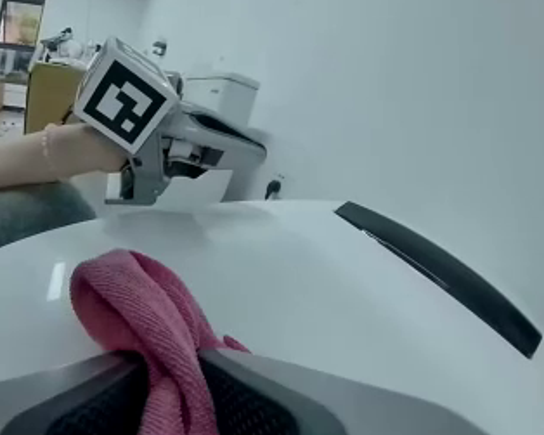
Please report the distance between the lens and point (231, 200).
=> 1019 mm
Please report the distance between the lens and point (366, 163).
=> 632 mm
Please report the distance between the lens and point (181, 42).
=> 1685 mm
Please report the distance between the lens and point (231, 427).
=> 80 mm
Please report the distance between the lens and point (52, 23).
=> 2587 mm
